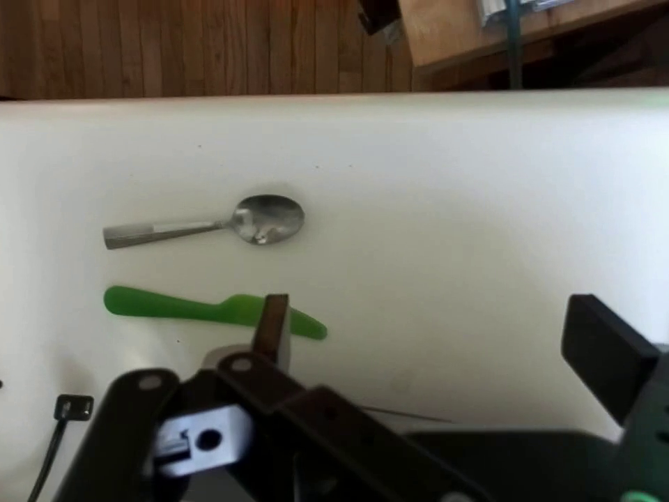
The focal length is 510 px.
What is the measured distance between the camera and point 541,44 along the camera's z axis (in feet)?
1.303

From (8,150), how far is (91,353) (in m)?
0.169

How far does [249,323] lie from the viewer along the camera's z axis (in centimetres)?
37.2

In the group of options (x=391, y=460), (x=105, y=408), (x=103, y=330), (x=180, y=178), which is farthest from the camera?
(x=103, y=330)

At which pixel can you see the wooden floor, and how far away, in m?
(196,49), 1.343 m

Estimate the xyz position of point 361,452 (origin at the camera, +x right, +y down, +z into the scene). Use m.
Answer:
(0.004, 0.032, 0.082)

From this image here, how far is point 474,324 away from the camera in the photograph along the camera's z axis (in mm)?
338

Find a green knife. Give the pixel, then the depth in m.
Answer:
[162, 304], 0.384 m

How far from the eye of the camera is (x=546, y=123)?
1.023 ft

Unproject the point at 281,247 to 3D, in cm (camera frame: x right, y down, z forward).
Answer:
(-3.8, -0.3, 35.9)

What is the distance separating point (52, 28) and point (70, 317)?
53.57 inches

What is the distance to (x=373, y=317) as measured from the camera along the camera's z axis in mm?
353

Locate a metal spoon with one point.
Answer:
[266, 219]

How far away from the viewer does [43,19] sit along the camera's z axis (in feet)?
4.723

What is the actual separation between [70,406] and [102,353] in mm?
45

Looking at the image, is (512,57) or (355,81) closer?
(512,57)

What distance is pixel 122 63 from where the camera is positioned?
1401mm

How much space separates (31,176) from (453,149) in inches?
12.44

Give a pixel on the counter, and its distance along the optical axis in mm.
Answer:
[440,210], 332 mm

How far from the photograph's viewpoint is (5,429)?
1.444 ft

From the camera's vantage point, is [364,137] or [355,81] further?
[355,81]
